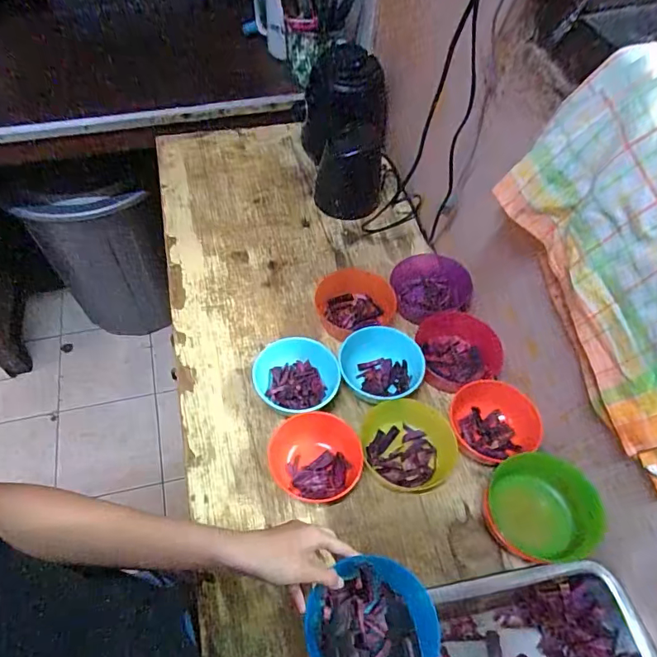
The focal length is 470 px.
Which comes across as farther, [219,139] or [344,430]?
[219,139]

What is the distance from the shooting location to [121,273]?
135.9 cm

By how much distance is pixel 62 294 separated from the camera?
1395mm

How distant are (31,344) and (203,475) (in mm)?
1160

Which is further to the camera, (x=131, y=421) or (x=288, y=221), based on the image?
(x=131, y=421)

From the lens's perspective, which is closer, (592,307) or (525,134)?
(592,307)

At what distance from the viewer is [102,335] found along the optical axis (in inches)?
57.65

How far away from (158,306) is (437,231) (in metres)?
0.970

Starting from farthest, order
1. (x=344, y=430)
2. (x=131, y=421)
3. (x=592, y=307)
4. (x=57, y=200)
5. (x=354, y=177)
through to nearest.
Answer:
(x=131, y=421) > (x=57, y=200) > (x=354, y=177) > (x=344, y=430) > (x=592, y=307)

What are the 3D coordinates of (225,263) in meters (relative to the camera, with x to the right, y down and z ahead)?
(-0.169, -0.104, 0.771)

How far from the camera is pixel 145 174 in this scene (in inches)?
39.96

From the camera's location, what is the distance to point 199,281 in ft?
2.417

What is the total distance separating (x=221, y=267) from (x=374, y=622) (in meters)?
0.550

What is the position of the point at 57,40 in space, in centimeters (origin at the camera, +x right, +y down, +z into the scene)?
(-51.8, -54.3, 92.2)

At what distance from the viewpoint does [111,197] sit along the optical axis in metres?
1.055

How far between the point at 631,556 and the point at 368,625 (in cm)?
27.6

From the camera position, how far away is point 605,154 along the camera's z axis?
437 mm

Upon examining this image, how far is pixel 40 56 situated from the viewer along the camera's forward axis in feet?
3.167

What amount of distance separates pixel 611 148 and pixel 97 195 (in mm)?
975

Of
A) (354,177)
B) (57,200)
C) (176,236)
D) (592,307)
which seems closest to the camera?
(592,307)

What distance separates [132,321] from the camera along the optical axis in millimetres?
1477

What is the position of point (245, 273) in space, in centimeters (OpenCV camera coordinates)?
(-13.5, -8.5, 76.2)

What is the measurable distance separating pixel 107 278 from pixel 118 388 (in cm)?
32.9
